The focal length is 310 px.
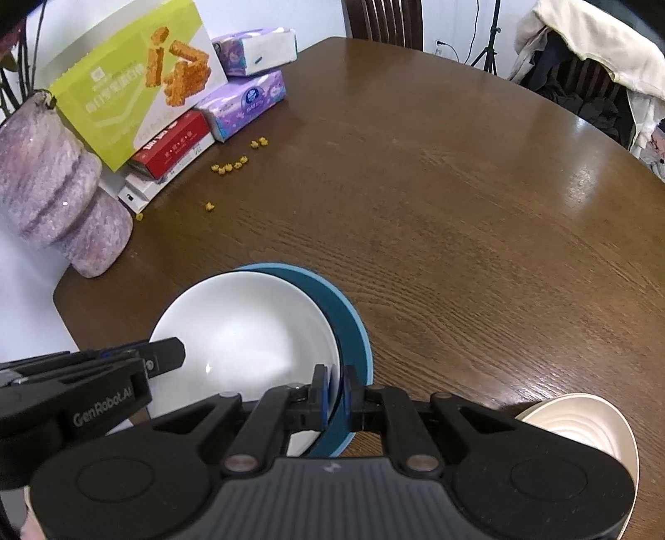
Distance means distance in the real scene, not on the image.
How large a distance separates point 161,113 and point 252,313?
348 millimetres

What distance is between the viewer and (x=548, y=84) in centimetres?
73.7

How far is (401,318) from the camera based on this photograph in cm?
26.5

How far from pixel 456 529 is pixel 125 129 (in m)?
0.459

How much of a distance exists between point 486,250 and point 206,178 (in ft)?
1.142

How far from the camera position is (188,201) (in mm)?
347

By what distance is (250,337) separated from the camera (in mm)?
171

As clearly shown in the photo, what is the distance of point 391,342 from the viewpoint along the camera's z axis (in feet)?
0.848

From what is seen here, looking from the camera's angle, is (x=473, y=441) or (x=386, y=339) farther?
(x=386, y=339)

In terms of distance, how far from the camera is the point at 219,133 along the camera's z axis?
0.366 metres

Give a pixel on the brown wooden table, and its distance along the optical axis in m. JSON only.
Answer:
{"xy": [457, 208], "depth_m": 0.305}

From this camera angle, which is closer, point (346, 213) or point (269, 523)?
point (269, 523)

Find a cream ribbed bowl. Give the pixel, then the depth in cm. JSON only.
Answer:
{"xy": [582, 424], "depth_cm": 18.7}

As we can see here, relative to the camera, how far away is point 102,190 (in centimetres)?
28.3

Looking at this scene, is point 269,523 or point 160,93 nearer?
point 269,523

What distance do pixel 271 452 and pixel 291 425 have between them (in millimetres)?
29

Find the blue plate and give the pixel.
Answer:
(353, 332)

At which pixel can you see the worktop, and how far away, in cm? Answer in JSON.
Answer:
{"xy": [457, 229], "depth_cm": 29.5}

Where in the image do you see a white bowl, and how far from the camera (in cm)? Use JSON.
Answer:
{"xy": [245, 332], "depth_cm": 17.1}

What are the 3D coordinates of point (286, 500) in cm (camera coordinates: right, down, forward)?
(-0.8, 3.5, 4.5)

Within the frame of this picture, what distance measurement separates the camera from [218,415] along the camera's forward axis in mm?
76

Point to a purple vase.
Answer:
(54, 200)

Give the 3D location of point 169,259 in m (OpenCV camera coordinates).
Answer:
(-0.186, -0.047, 0.315)
